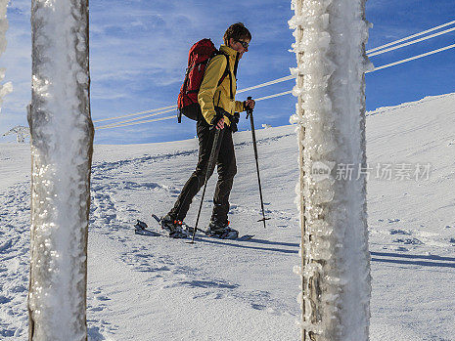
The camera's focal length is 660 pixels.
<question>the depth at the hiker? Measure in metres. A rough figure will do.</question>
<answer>approximately 4.9 metres</answer>
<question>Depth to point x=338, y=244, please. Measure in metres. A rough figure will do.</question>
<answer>approximately 1.9 metres</answer>
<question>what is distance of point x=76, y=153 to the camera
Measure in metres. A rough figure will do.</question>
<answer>approximately 1.9 metres</answer>
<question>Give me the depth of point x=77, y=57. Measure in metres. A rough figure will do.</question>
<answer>approximately 1.9 metres</answer>
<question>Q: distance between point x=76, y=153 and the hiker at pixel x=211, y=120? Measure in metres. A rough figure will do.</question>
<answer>approximately 3.1 metres</answer>
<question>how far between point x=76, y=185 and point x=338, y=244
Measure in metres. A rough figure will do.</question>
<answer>approximately 0.8 metres</answer>
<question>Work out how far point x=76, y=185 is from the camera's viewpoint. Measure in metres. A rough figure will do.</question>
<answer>approximately 1.9 metres</answer>
